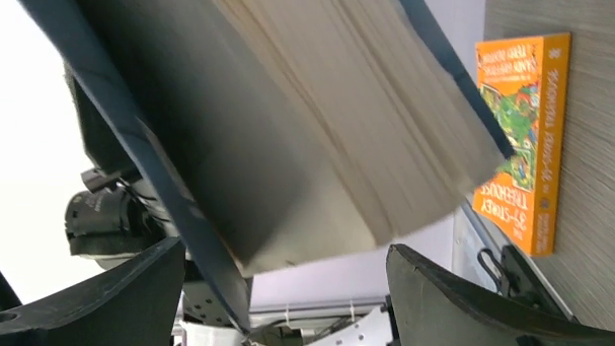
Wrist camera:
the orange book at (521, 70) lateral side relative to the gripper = right
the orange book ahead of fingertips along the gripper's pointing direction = 9.1 inches
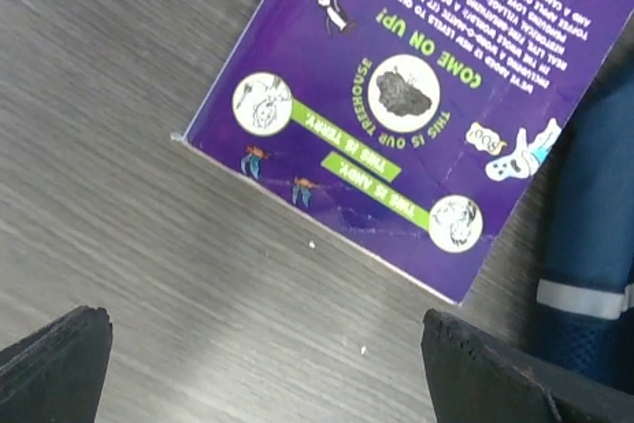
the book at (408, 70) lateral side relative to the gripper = right
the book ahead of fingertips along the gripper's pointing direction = 4.3 inches
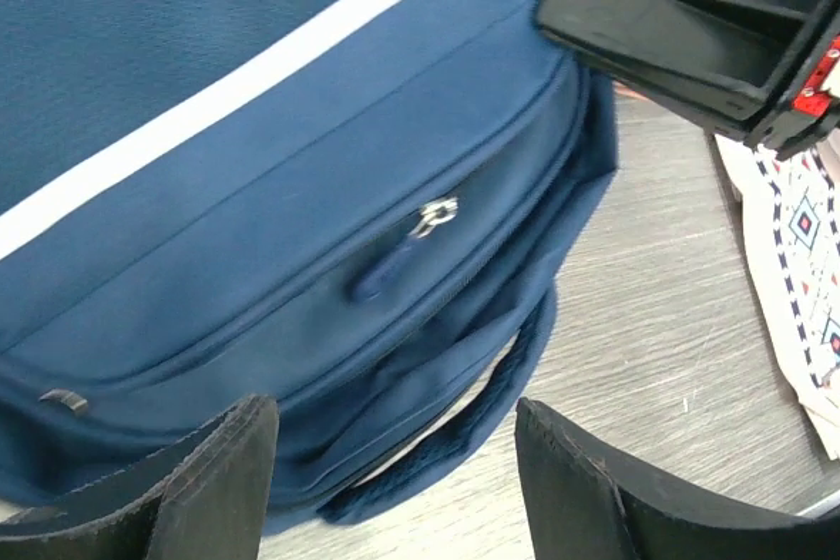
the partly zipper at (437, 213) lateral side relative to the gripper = right
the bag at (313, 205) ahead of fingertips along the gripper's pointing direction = 2.2 inches
